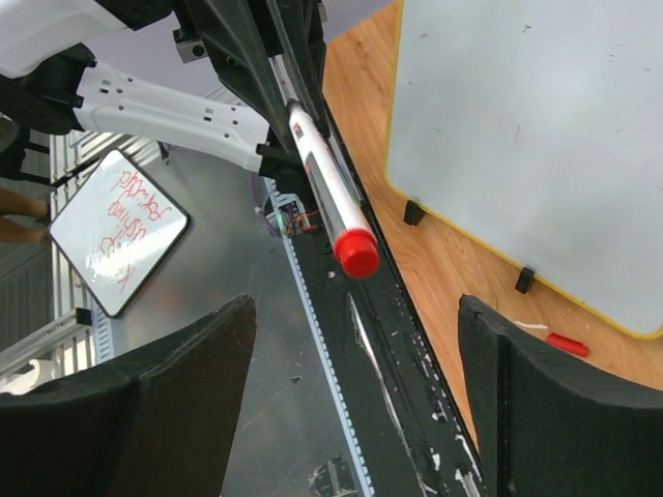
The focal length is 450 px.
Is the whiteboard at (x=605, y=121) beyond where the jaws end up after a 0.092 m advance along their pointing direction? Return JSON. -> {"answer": true}
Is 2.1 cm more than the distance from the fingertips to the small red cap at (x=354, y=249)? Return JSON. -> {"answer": false}
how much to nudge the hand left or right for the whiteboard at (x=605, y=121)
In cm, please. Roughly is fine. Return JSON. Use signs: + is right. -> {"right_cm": 19}
